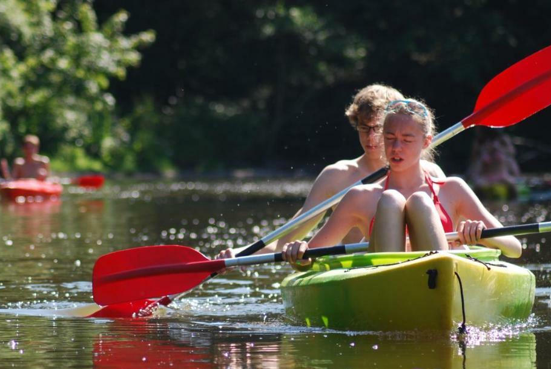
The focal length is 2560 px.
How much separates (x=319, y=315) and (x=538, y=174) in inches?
1899

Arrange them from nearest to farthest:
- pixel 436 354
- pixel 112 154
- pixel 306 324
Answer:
pixel 436 354 < pixel 306 324 < pixel 112 154

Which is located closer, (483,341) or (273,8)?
(483,341)

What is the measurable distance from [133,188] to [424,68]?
21.8m

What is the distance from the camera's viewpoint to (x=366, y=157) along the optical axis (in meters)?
14.3

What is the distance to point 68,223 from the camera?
28.8m

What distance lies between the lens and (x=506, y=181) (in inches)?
1535

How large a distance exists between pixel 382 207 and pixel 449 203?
0.97 metres

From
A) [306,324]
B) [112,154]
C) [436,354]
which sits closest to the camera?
[436,354]

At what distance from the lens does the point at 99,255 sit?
2076 cm

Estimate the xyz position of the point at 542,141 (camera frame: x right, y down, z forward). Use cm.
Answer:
(700, -113, 6737)

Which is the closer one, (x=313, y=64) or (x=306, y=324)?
(x=306, y=324)

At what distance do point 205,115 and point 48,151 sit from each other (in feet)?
41.3

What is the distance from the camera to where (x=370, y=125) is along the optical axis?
537 inches

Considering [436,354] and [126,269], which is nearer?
[436,354]

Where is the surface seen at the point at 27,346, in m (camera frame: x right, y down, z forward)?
(-1.11, 0.72, 11.41)

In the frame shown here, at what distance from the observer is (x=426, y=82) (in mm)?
71528

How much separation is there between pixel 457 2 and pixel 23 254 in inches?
1832

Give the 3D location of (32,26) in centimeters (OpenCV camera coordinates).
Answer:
(-612, -397, 6451)

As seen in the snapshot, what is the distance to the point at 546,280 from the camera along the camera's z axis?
1743 cm

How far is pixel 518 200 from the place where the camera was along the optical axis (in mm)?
38276

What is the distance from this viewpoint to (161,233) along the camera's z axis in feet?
84.7

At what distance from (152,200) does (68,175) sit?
20.8m
